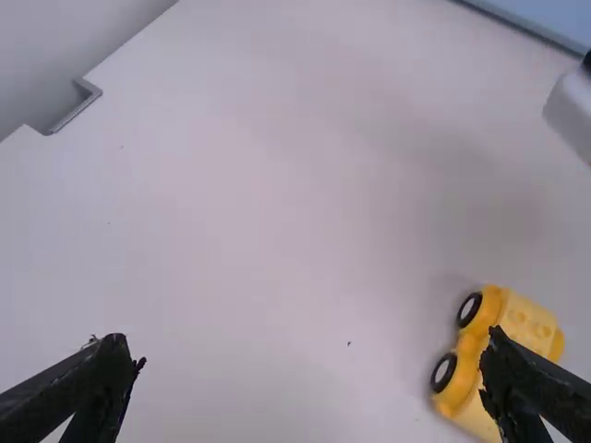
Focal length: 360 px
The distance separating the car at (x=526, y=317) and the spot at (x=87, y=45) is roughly 0.45 metres.
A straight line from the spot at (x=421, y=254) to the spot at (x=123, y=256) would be 0.23 metres long.
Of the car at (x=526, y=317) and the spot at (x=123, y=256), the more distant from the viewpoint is the spot at (x=123, y=256).
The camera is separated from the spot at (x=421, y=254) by 0.29 metres.
